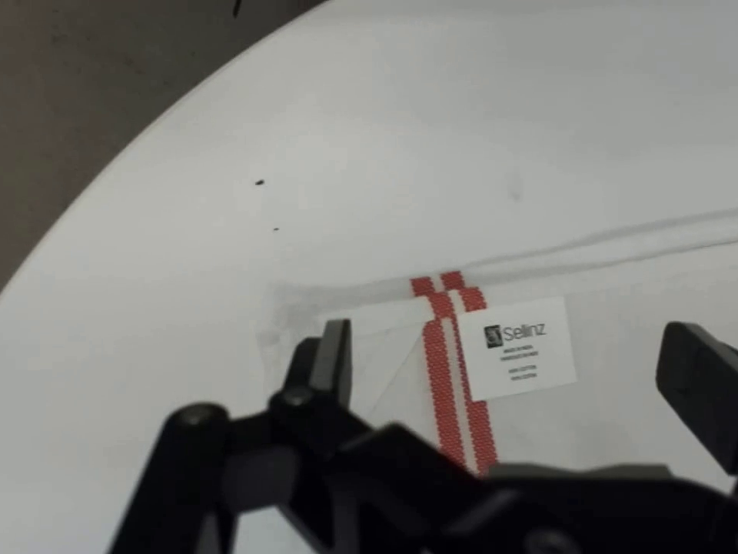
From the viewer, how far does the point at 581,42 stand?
0.887 feet

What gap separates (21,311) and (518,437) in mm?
234

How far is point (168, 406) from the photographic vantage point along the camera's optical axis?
0.262m

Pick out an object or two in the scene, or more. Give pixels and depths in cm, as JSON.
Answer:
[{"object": "cloth", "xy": [612, 415], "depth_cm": 26.0}, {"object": "label", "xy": [520, 349], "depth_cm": 26.1}]

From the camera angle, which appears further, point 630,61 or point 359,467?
point 630,61

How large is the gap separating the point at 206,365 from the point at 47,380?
0.233ft

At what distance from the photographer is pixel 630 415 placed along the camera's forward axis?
260mm

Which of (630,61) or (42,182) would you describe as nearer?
(630,61)

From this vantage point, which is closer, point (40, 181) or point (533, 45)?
point (533, 45)

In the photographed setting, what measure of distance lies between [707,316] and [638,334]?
0.036 meters

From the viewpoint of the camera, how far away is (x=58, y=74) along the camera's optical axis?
1.022 metres

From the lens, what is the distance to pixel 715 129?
0.269 m

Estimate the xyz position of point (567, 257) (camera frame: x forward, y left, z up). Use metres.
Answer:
(0.265, -0.095, 0.009)

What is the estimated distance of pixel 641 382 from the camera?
10.25 inches

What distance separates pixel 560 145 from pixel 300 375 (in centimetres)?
19.4

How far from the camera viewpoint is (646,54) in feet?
0.887

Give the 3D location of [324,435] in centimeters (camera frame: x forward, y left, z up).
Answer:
(10.5, 0.8, -2.9)

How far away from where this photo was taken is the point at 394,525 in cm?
8.7
